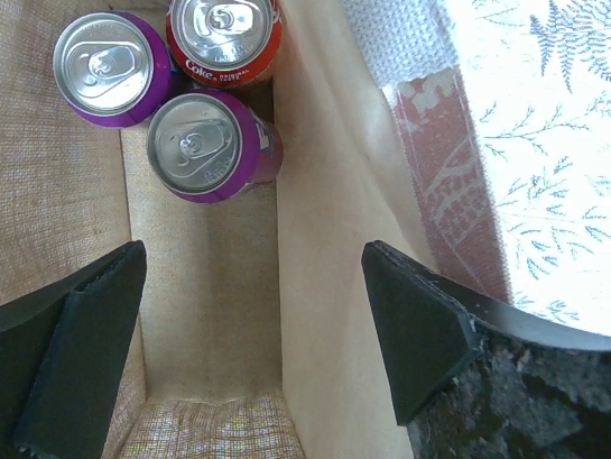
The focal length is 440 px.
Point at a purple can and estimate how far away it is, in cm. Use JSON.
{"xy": [113, 69], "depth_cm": 23.3}
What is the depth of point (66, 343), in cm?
9.0
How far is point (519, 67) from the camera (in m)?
0.35
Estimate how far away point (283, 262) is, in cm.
33.9
